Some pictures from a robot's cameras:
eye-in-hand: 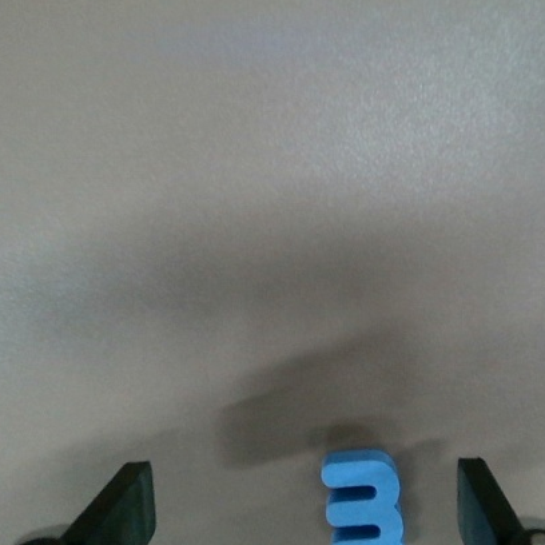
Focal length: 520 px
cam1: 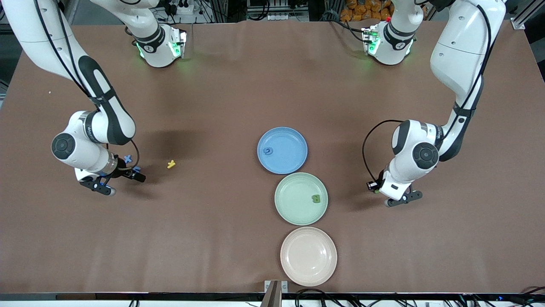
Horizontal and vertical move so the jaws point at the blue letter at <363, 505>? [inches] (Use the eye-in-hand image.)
0.7in right / 0.5in down
